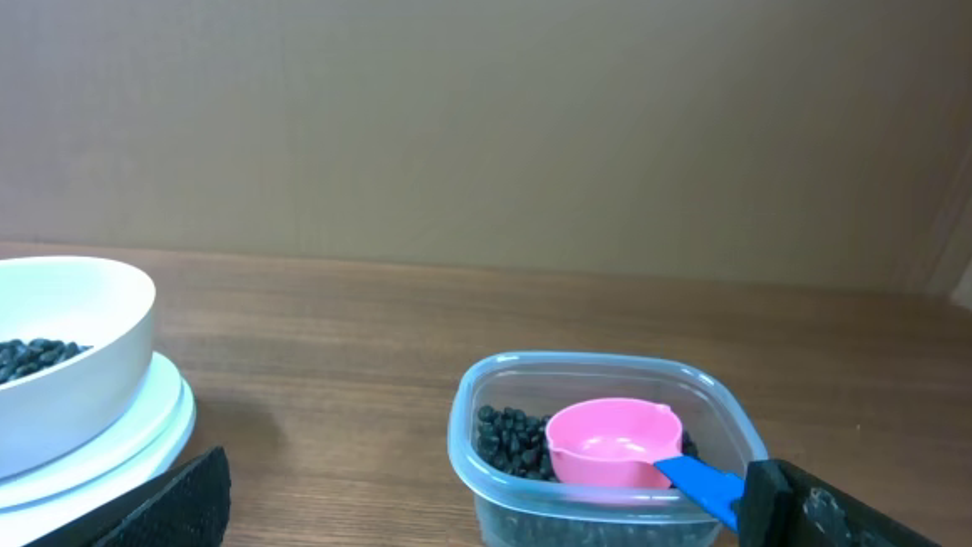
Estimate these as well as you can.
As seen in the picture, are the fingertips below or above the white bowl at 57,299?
Below.
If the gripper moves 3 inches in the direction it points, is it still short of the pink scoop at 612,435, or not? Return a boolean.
True
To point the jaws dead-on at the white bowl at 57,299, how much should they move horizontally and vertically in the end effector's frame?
Left 11.6 inches and down 3.5 inches.
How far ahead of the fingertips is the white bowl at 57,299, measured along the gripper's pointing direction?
Approx. 9.8 inches.
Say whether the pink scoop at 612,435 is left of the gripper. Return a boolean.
False
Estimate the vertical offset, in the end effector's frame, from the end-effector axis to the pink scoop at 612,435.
Down 5.7 inches.
